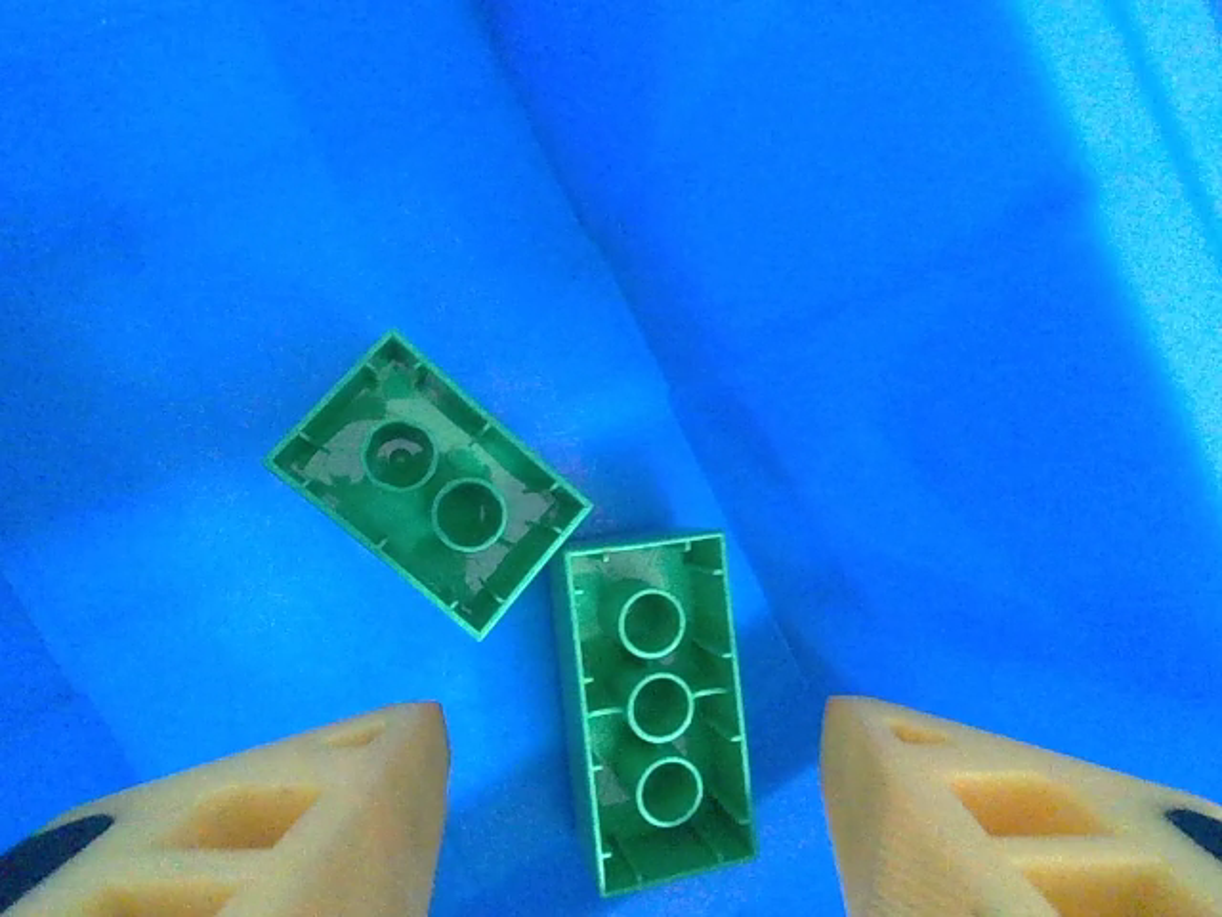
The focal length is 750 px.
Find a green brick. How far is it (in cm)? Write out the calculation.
Position in the image: (396, 453)
Edges: (327, 395), (532, 575)
Apparent span = sqrt((532 - 327)**2 + (575 - 395)**2) = 273 px
True span ~ 4.6 cm
Distance from the camera = focal length * true span / apparent span = 750 * 4.6 / 273 = 12.6 cm
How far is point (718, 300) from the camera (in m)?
0.132
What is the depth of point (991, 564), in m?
0.100
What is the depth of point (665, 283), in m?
0.144
